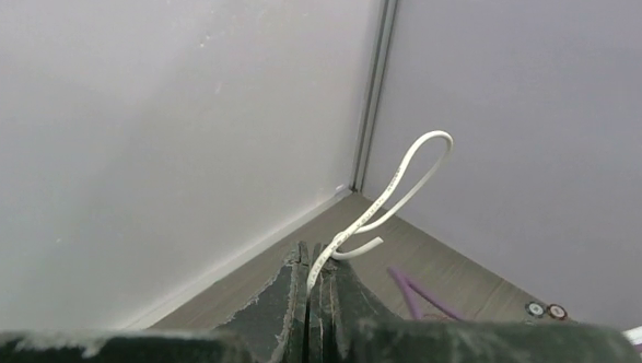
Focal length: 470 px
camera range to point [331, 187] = 117.4 centimetres
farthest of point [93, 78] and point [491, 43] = point [491, 43]
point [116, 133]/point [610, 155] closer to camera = point [116, 133]
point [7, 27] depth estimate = 49.4 centimetres
